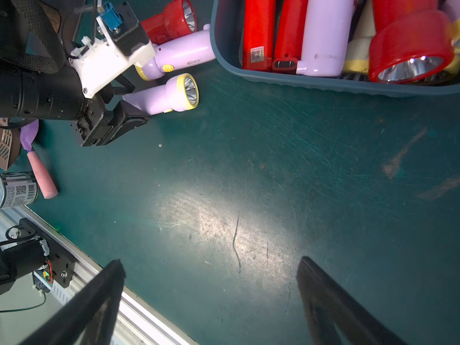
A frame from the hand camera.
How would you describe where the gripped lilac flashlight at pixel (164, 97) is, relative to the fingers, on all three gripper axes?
Left: 5.7 centimeters / up: 4.7 centimeters / forward: 22.1 centimeters
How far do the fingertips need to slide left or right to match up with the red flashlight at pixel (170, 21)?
Left: 4.8 centimeters
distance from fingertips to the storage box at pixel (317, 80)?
18.2 centimeters
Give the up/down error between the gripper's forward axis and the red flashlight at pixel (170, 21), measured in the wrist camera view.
Up: 13.5 centimeters
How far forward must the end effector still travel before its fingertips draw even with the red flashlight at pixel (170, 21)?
25.4 centimeters
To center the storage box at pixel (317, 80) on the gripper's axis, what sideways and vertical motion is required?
Right: 10.3 centimeters / up: 7.4 centimeters
